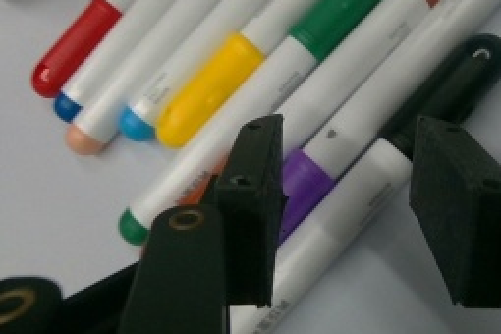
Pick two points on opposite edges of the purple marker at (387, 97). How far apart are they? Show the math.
Real size ≈ 1.3 cm
Opposite edges: (367, 79), (398, 107)
Apparent size = √((398 − 367)² + (107 − 79)²) = 42 px
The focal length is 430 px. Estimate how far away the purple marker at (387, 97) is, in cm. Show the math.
Depth = focal length × real size / apparent size = 430 × 1.3 / 42 = 13.3 cm
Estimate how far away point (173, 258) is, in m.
0.061
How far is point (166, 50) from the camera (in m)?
0.160
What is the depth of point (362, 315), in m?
0.128
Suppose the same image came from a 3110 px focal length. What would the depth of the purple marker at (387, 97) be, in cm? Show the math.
Depth = focal length × real size / apparent size = 3110 × 1.3 / 42 = 96.3 cm
